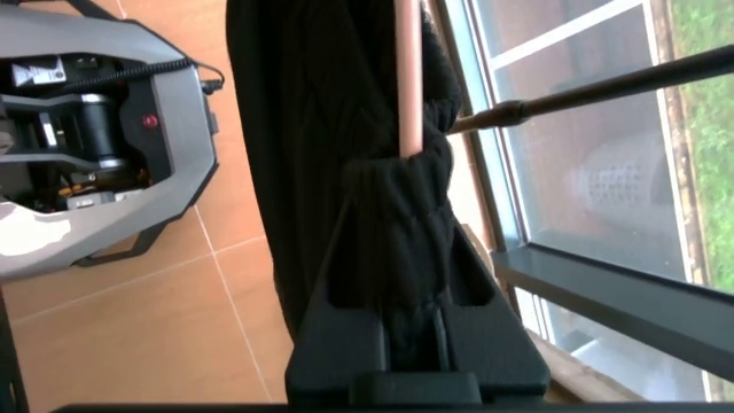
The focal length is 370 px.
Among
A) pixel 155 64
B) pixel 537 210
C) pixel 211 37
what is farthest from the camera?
pixel 537 210

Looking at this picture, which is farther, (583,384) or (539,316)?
(539,316)

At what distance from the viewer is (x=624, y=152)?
3.017 feet

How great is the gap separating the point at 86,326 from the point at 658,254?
158.2 centimetres

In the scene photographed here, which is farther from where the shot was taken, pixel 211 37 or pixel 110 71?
pixel 211 37

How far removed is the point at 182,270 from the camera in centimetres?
113.1

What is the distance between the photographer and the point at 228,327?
1.188m

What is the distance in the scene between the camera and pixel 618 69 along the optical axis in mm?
868

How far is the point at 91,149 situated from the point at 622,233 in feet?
4.442

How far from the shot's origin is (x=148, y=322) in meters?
1.123

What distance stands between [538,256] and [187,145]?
1123mm

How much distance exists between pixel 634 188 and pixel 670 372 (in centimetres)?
48.5

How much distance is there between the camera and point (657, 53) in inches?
30.59

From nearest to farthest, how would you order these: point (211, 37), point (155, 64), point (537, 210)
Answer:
1. point (155, 64)
2. point (211, 37)
3. point (537, 210)

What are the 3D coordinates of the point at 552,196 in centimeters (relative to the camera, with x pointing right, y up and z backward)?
(61.9, 3.1, -120.6)

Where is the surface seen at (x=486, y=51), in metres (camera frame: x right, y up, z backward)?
(0.423, 0.532, -1.259)

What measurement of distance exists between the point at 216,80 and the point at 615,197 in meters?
1.090

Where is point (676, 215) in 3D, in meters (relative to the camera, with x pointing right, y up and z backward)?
(0.725, -0.021, -0.845)

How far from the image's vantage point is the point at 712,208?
772 millimetres

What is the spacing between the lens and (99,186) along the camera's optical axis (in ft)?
3.095

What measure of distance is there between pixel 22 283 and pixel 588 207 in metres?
1.628

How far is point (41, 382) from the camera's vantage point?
1060mm
